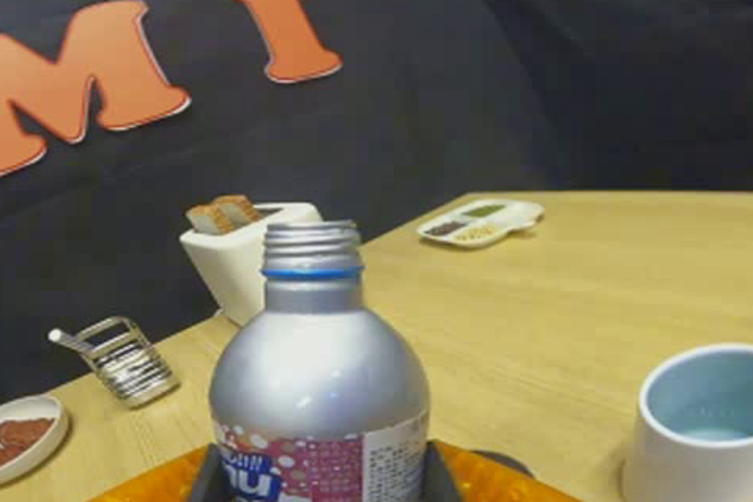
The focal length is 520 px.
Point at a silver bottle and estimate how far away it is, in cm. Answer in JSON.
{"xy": [317, 389], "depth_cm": 11.6}
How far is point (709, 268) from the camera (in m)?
0.349
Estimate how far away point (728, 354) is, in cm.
17.7
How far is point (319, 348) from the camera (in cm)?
12.1
